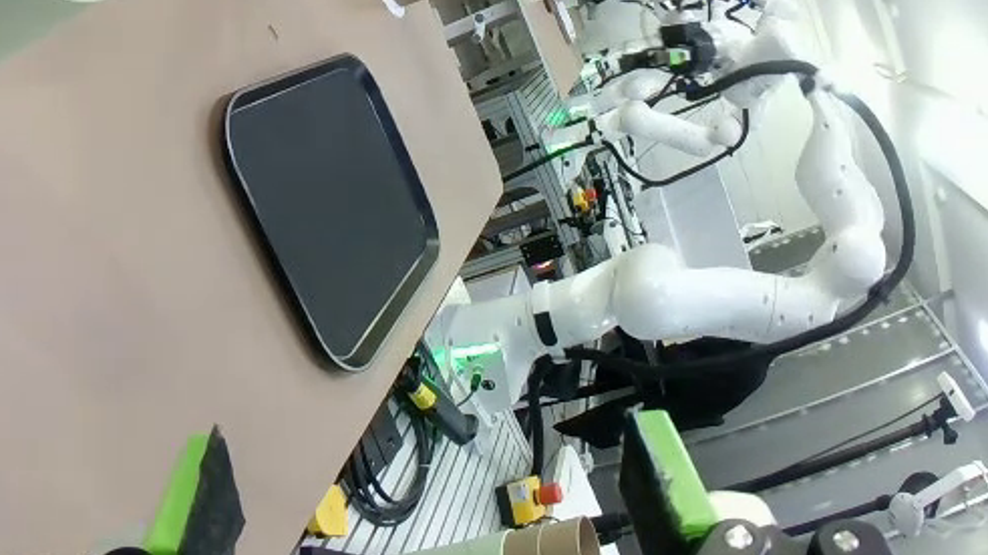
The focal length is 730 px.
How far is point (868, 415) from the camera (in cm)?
361.5
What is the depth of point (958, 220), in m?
3.599
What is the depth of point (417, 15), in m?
1.113
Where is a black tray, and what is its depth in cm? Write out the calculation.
Location: (316, 159)
Edges: (278, 78), (394, 320)
Apparent size = √((394 - 278)² + (320 - 78)²) = 268 px
True size ≈ 25.8 cm
Distance = focal length · true size / apparent size = 730 · 25.8 / 268 = 70.3 cm
